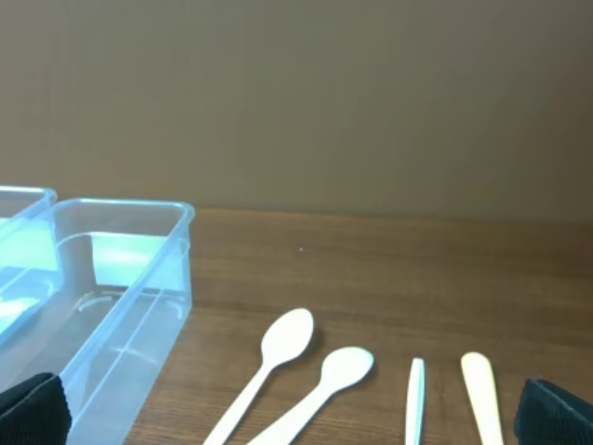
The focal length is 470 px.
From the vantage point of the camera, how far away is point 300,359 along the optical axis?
37.2 cm

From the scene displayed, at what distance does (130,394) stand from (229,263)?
221mm

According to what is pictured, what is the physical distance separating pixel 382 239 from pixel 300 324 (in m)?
0.211

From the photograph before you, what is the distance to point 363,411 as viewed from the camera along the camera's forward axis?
1.067 ft

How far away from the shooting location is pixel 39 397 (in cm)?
8.4

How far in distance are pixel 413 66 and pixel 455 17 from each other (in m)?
0.066

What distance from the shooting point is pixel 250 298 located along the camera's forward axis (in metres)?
0.453

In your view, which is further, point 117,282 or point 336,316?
point 117,282

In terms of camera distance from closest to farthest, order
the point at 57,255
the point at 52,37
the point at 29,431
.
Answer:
the point at 29,431 → the point at 57,255 → the point at 52,37

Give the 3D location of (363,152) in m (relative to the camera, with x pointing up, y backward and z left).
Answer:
(0.090, -0.598, -0.086)

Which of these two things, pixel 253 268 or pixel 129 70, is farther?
pixel 129 70

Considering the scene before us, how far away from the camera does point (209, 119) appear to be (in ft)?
1.976

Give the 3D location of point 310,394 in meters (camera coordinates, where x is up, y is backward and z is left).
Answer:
(-0.126, -0.338, -0.010)

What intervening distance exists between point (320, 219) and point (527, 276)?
10.07 inches

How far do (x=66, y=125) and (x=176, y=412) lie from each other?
467 mm

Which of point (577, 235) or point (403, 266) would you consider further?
point (577, 235)

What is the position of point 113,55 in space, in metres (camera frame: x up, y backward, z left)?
(0.209, -0.577, 0.229)

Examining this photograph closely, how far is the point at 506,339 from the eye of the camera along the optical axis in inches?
15.63

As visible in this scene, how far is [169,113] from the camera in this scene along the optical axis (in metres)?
0.604

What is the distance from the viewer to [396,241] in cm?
56.3

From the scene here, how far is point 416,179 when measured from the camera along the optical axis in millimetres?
606

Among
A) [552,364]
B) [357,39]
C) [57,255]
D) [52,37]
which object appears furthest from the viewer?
[52,37]

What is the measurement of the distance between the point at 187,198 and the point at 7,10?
318 millimetres
